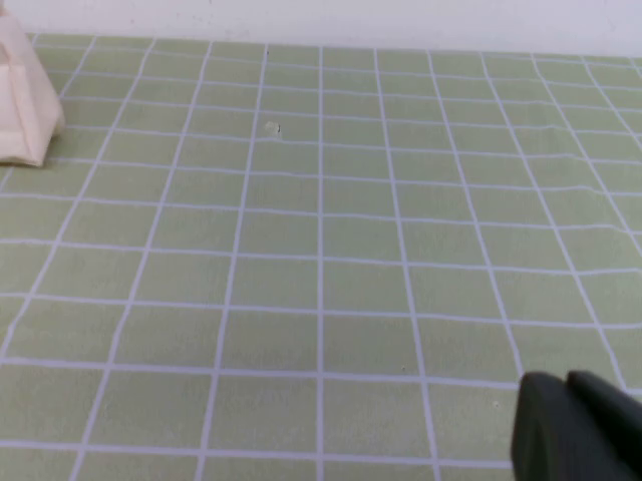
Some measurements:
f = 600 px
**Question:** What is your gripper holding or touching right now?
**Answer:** Nothing that can be seen

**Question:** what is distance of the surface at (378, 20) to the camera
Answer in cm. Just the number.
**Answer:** 51.6

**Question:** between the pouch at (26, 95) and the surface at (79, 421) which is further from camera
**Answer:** pouch at (26, 95)

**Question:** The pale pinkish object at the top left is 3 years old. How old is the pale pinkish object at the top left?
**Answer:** 3 years old

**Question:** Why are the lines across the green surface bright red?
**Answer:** The lines aren't bright red; they are a pale purple.

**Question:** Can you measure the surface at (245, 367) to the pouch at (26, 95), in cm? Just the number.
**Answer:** 19.8

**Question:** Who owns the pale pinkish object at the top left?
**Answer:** I can't tell who owns it from the photo.

